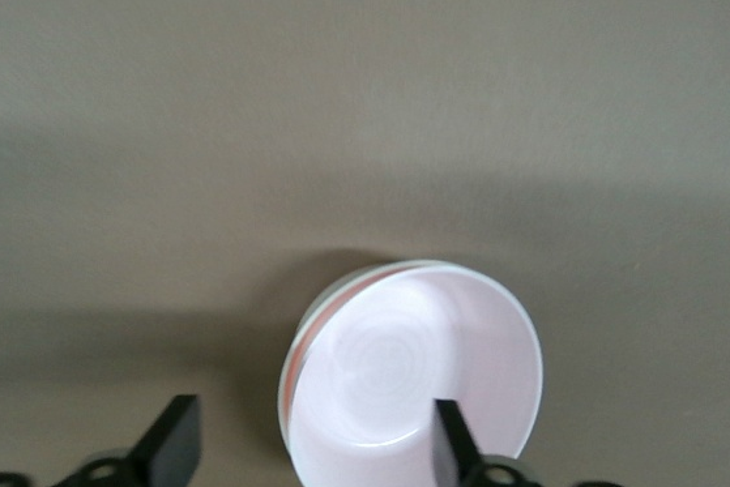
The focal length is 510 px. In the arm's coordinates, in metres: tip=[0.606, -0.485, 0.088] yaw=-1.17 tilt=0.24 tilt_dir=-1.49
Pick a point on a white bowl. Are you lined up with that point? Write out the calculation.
White bowl: at (319, 320)
Where the gripper would land: (298, 383)
Error right in the picture: about 0.012 m
Error up in the picture: about 0.022 m
Picture right, in the arm's axes = (cos(yaw), sin(yaw)) = (cos(-1.17), sin(-1.17)) = (0.390, -0.921)
Picture up, in the arm's axes = (-sin(yaw), cos(yaw)) = (0.921, 0.390)
Move = error right * picture right + error up * picture up = 0.012 * (0.390, -0.921) + 0.022 * (0.921, 0.390) = (0.025, -0.002) m
New position = tip + move = (0.606, -0.485) + (0.025, -0.002) = (0.631, -0.487) m
Length of the move = sqrt(0.025^2 + (-0.002)^2) = 0.025 m
Lined up (within 0.02 m)? 0.025 >= 0.02, so no
